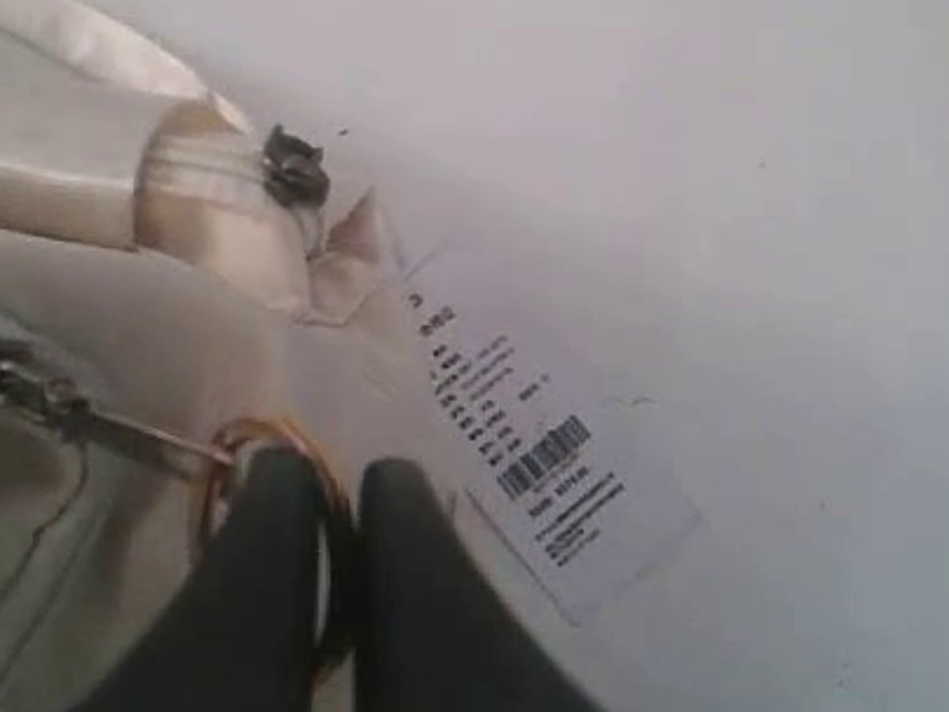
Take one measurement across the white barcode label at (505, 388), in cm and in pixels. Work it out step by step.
Physical span ≈ 10.8 cm
Endpoints: (414, 274), (648, 567)
Span in the image = √((648 − 414)² + (567 − 274)²) = 375 px
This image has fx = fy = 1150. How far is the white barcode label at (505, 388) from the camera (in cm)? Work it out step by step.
Distance = focal length × physical span / span in the image = 1150 × 10.8 / 375 = 33.1 cm
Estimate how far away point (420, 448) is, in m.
0.337
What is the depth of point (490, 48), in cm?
37.7
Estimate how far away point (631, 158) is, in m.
0.369
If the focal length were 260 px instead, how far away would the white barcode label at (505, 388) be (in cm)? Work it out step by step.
Distance = focal length × physical span / span in the image = 260 × 10.8 / 375 = 7.5 cm
